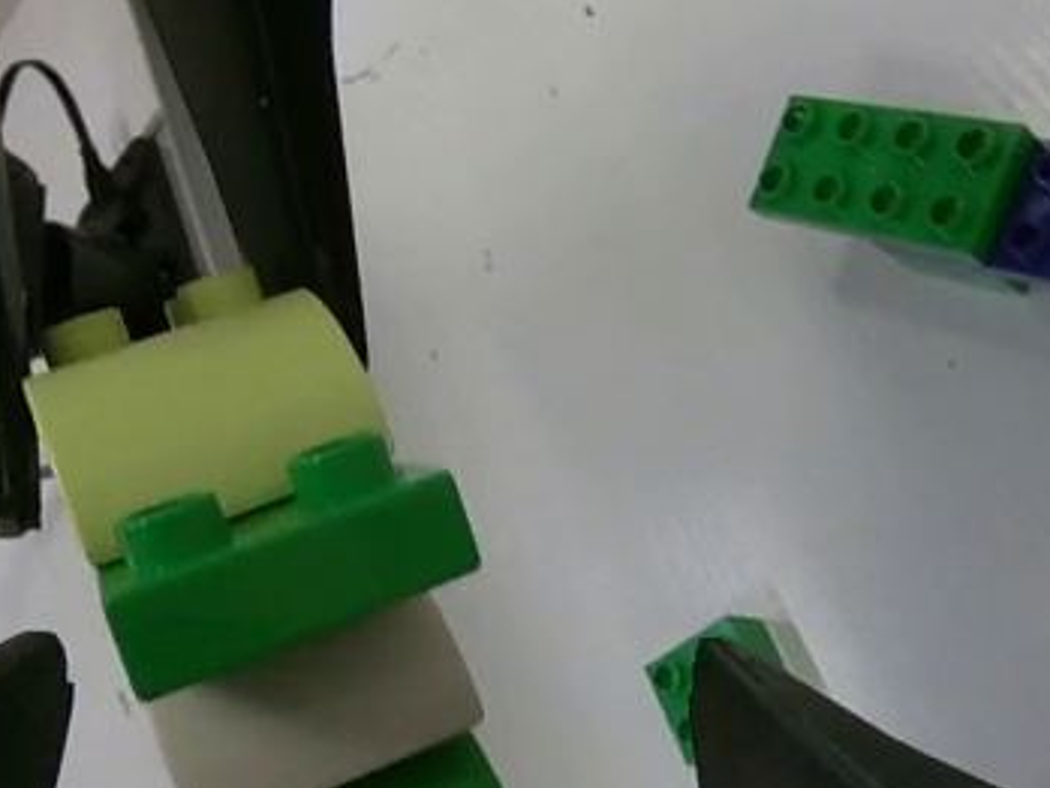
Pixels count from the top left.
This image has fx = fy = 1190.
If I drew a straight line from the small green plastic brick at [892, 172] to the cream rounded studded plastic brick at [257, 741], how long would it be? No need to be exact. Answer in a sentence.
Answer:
The straight-line distance between the small green plastic brick at [892, 172] and the cream rounded studded plastic brick at [257, 741] is 241 mm.
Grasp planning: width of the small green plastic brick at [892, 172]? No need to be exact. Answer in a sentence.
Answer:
A gripper closing on the small green plastic brick at [892, 172] needs an opening of about 31 mm.
